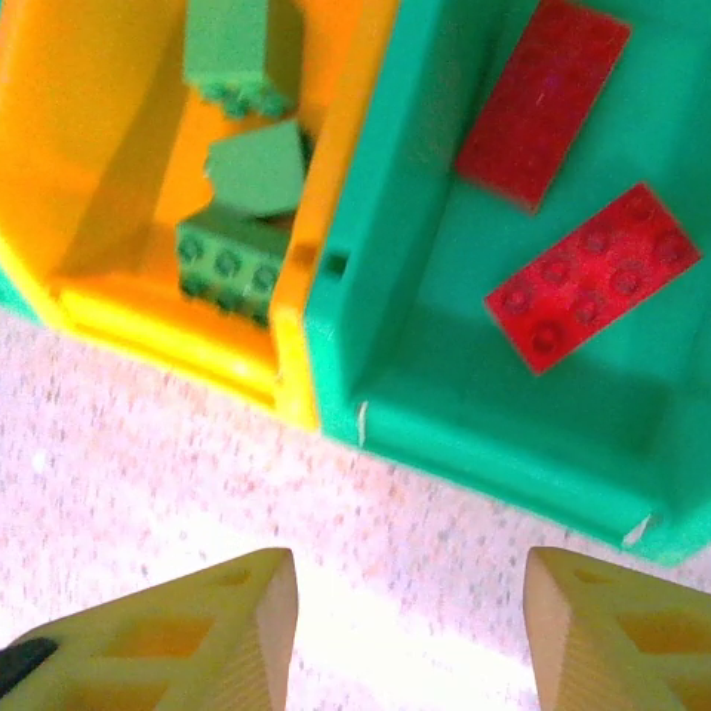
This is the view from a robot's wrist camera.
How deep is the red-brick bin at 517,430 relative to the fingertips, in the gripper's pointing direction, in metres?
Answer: 0.088 metres
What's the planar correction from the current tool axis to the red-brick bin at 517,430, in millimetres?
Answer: right by 36 millimetres / down by 29 millimetres
